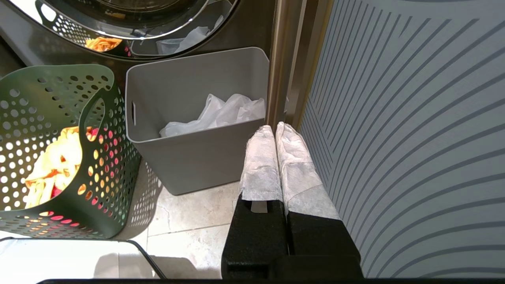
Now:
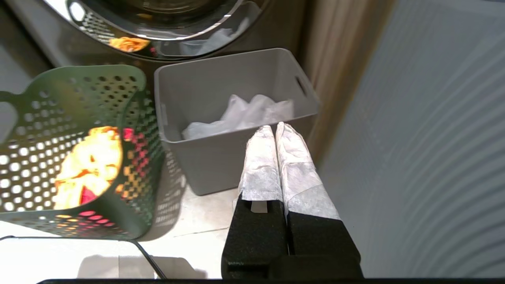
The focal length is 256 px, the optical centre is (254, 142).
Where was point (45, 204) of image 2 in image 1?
[15, 205]
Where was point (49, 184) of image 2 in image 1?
[20, 184]
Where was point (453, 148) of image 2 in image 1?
[382, 146]
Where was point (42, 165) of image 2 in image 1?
[12, 165]
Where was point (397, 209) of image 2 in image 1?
[345, 208]
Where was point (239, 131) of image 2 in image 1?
[209, 130]
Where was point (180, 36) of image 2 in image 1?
[153, 34]
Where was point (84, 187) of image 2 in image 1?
[54, 187]
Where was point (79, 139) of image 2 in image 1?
[53, 139]
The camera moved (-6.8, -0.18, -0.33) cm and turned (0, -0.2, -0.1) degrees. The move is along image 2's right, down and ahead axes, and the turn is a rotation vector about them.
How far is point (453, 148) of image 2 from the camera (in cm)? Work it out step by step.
Match in image 1: (382, 146)
Lens distortion: small
Without the rotation = (382, 146) rotated by (0, 0.2, 0.1) degrees = (383, 146)
Parallax in x = 383 - 453 = -70 px
Pixels from centre = 383 - 254 = 129 px
Depth = (focal length × move right - pixels from centre × move ahead) / parallax = (256 × (-6.8) - 129 × (-0.33)) / (-70) = (-1740.8 - (-42.57)) / (-70) = -1698.23 / (-70) = 24.3 cm
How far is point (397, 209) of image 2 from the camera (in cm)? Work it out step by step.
Match in image 1: (345, 208)
Lens distortion: small
Without the rotation = (345, 208) rotated by (0, 0.2, 0.1) degrees = (346, 208)
Parallax in x = 346 - 397 = -51 px
Pixels from centre = 346 - 254 = 92 px
Depth = (focal length × move right - pixels from centre × move ahead) / parallax = (256 × (-6.8) - 92 × (-0.33)) / (-51) = (-1740.8 - (-30.36)) / (-51) = -1710.44 / (-51) = 33.5 cm
